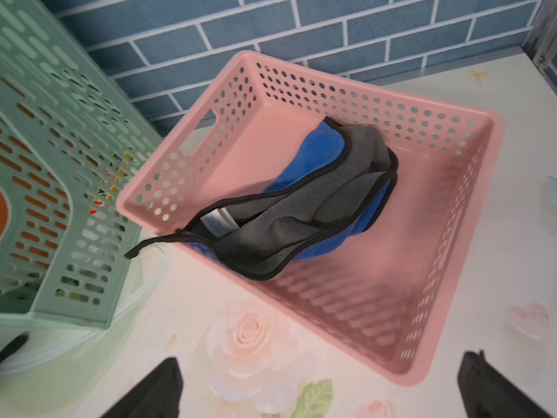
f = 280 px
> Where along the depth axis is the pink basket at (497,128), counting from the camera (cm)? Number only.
25.2
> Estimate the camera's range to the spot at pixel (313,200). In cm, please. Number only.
30.0
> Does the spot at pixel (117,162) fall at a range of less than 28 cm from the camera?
No
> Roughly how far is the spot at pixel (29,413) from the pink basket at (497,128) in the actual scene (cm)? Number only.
57.5
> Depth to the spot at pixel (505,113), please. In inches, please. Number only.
13.7
